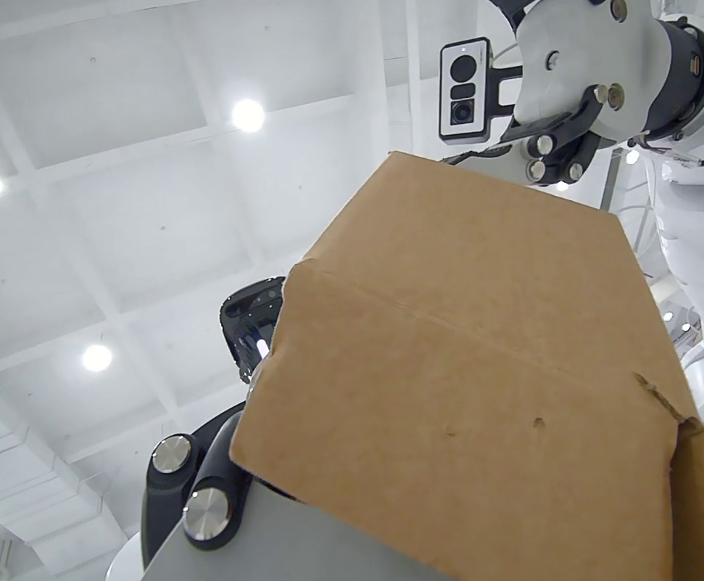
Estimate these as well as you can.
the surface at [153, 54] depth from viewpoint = 2.9 m
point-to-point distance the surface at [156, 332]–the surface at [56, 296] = 1.0 m
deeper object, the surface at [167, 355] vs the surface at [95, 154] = the surface at [167, 355]
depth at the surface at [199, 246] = 3.8 m
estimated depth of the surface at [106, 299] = 3.7 m
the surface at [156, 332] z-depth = 4.0 m
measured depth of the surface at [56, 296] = 3.5 m
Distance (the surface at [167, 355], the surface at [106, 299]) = 0.9 m
